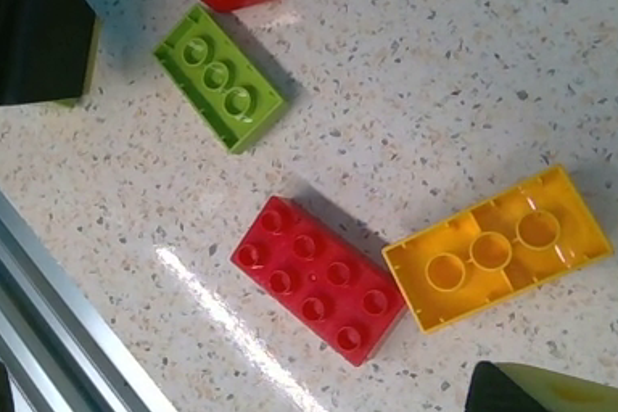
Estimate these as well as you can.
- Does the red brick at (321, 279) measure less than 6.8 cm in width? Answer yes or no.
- yes
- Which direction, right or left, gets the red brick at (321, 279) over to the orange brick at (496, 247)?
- right
